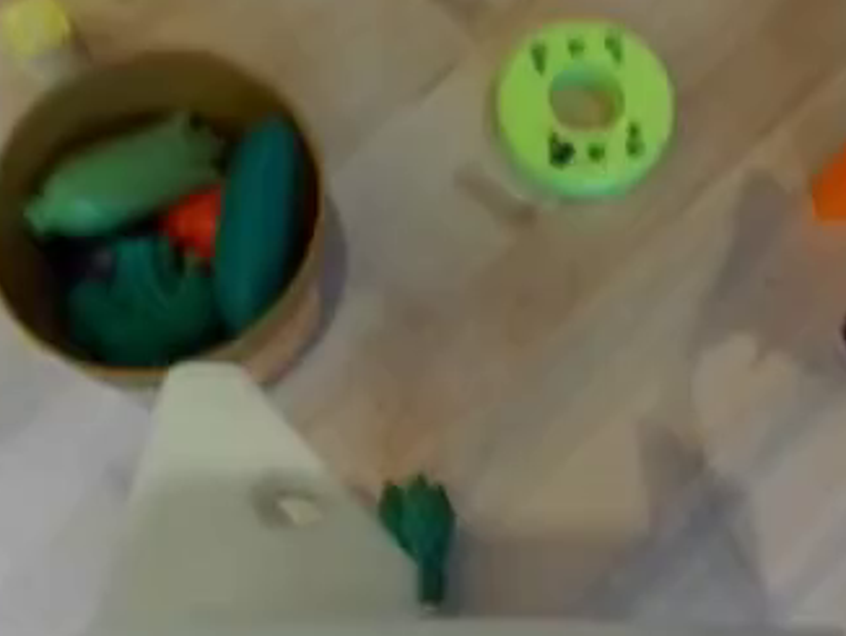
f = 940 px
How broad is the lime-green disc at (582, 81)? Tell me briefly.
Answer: The real-world width of the lime-green disc at (582, 81) is close to 9.1 centimetres.
